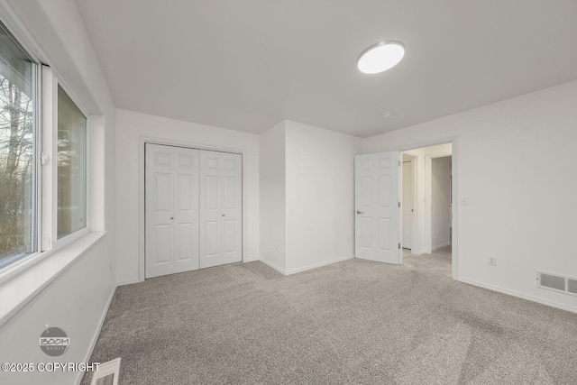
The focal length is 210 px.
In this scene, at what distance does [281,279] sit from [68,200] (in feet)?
8.04

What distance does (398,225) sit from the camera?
12.0ft

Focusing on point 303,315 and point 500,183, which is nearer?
point 303,315

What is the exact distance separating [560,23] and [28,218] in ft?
11.9

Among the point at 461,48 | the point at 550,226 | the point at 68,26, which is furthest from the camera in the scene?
the point at 550,226

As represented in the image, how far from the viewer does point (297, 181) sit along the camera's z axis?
342cm

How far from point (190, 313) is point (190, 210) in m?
1.70

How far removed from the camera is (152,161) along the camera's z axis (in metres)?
3.14

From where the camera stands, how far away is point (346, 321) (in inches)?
79.4

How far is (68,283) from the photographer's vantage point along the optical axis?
1.28 m

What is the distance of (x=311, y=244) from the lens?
3.57m

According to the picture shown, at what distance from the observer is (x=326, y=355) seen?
5.20ft

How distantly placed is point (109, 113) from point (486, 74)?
4043 mm

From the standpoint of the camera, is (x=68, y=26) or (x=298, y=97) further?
(x=298, y=97)

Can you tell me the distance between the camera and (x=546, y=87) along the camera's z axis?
2.34 m

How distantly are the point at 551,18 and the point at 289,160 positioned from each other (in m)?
2.69

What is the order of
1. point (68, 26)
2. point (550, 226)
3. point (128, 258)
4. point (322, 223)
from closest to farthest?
point (68, 26), point (550, 226), point (128, 258), point (322, 223)

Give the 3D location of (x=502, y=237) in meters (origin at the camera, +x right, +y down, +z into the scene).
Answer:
(2.69, 0.57, 2.65)

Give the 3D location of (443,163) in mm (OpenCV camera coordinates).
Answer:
(3694, -689, 5023)

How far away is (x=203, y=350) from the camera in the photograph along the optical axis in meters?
1.65

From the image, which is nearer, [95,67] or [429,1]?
[429,1]

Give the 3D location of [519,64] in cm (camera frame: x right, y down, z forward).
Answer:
(211, -117, 192)

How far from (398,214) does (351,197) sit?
89 cm
